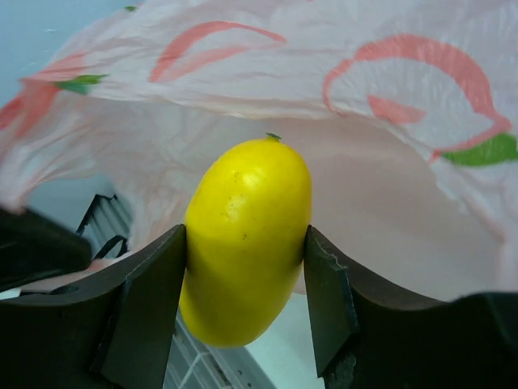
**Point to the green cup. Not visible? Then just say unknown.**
unknown

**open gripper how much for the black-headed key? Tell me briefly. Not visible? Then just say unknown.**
unknown

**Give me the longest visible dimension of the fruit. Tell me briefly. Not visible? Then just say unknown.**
The longest visible dimension of the fruit is 3.7 in.

